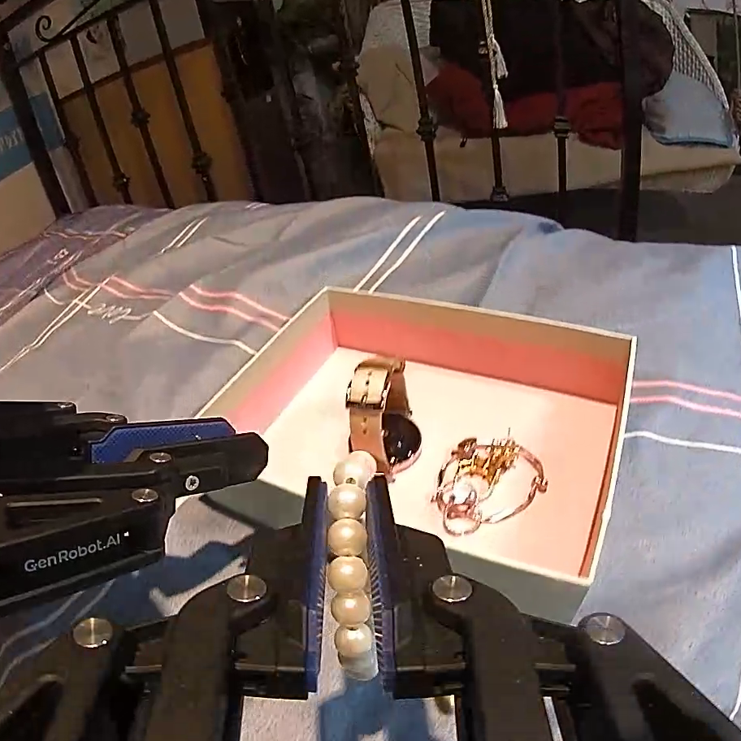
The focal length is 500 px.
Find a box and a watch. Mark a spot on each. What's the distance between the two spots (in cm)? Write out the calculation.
Box: at (486, 374), depth ≈ 30.1 cm
Watch: at (377, 382), depth ≈ 23.5 cm
Difference in the image plane ≈ 7.3 cm
Depth difference = 30.1 - 23.5 = 6.6 cm
Straight-line distance = sqrt(difference in the image plane^2 + depth difference^2) = sqrt(7.3^2 + 6.6^2) = 9.8 cm
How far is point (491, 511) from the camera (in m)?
0.23
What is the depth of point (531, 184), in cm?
116.3
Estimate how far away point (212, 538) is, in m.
0.24
